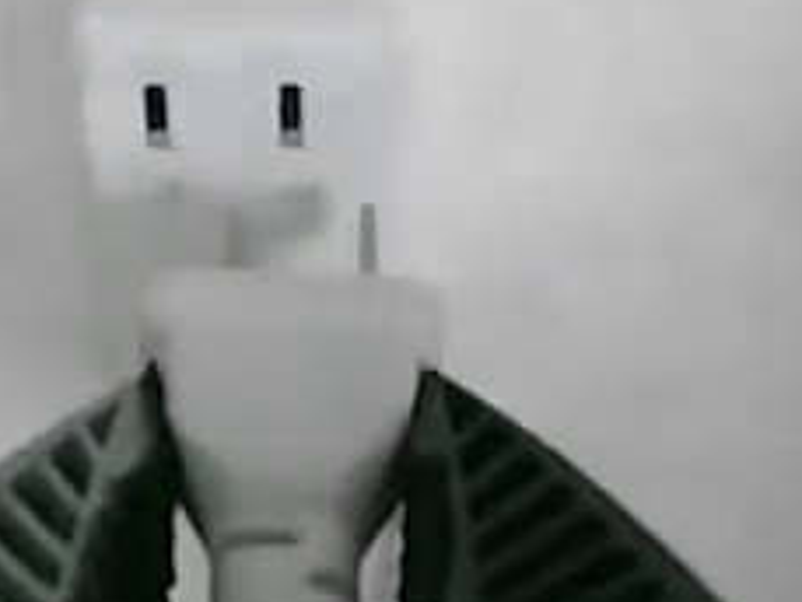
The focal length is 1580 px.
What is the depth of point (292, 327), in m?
0.13
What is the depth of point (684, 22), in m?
0.17
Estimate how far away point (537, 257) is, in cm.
17.8
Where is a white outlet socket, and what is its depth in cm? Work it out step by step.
Location: (239, 57)
Endpoints: (88, 156), (392, 131)
Apparent span = √((392 - 88)² + (156 - 131)²) = 305 px
True span ≈ 3.3 cm
Distance from the camera = focal length × true span / apparent span = 1580 × 3.3 / 305 = 17.1 cm
